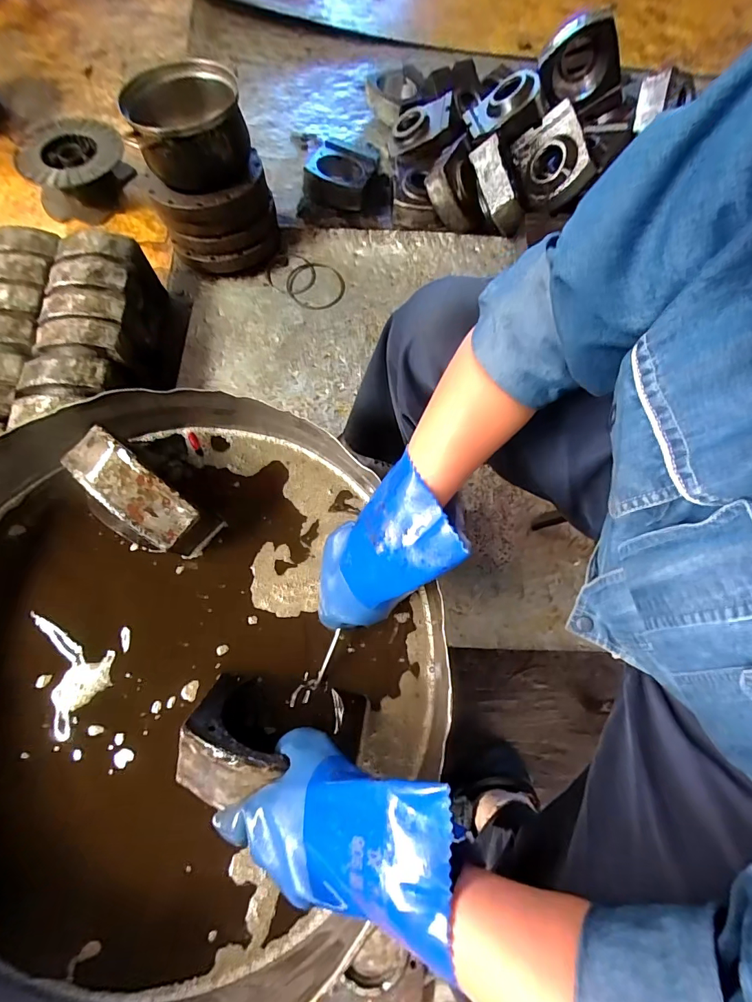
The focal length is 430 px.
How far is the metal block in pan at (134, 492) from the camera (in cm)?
49.8
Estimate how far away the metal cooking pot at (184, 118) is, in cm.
90.6
